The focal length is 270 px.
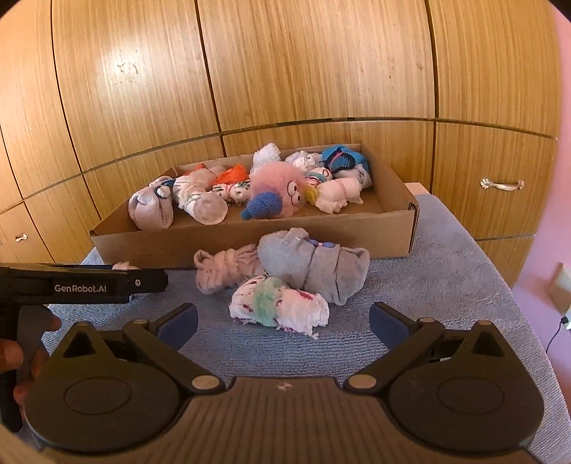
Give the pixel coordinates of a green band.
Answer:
[267, 300]

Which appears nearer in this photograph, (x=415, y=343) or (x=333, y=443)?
(x=333, y=443)

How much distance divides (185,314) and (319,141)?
327 millimetres

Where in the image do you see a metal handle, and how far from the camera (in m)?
[501, 184], 0.357 m

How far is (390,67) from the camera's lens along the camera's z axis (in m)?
0.285

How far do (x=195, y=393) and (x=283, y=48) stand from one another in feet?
1.248

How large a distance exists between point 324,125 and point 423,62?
0.593 ft

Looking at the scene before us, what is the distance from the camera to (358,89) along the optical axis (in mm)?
312

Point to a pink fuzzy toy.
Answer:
(278, 193)

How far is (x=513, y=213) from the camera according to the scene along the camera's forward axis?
38.5 centimetres

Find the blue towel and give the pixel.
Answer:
[445,286]

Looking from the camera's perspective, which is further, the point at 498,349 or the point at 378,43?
the point at 378,43

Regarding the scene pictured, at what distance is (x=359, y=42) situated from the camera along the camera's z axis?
27.0cm

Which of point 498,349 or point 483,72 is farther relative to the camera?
point 483,72

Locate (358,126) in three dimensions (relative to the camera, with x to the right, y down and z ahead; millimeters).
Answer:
(100, -169, 345)

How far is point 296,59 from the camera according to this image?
11.59 inches

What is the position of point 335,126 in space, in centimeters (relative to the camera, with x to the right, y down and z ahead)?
(6.6, -16.8, 34.9)

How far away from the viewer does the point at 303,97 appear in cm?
32.7

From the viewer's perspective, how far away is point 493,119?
0.298 metres

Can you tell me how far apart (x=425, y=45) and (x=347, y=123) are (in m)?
0.175

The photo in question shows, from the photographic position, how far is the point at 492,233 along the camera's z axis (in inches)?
16.38

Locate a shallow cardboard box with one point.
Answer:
[249,238]
